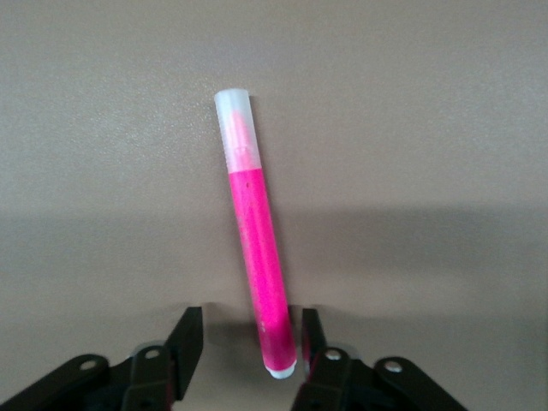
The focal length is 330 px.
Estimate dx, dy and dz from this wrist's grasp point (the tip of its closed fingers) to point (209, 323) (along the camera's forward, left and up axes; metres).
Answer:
(0.001, 0.022, 0.002)

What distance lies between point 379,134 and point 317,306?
0.287ft

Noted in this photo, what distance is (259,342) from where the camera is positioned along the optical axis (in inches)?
6.47

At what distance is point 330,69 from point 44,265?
0.557 ft

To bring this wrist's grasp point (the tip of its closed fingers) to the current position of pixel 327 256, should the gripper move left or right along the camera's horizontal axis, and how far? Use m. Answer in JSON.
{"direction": "right", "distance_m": 0.035}

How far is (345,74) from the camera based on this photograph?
0.152 metres

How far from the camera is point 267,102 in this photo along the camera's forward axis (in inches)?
6.09

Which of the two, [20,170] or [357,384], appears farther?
[20,170]

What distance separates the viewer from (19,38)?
15.7cm

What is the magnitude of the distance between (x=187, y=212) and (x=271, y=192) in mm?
42

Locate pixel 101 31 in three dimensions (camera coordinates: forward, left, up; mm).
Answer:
(155, 82, 83)

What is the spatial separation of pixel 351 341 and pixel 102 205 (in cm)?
13.9

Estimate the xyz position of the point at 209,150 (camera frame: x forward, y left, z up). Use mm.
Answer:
(158, 32, 27)

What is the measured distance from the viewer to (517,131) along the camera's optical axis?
0.151 meters

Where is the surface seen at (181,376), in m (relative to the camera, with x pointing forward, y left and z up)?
(0.124, 0.036, -0.064)

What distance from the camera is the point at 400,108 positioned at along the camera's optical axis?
152 mm

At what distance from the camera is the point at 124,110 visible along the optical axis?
157 mm

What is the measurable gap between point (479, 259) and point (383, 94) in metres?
0.090

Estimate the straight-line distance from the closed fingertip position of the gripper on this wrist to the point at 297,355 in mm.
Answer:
26

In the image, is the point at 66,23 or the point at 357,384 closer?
the point at 357,384

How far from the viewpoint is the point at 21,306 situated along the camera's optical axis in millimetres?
168

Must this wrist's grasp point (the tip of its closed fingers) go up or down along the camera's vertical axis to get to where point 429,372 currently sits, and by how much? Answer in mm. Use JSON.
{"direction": "down", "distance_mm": 22}

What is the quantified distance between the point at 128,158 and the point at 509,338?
20.4 cm

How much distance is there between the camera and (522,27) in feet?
0.484
